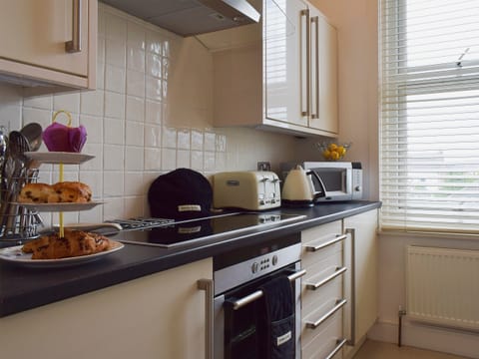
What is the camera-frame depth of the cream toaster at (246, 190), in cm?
202.0
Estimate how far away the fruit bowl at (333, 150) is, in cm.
271.5
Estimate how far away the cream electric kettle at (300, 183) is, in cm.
228.7
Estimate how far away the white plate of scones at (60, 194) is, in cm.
85.8
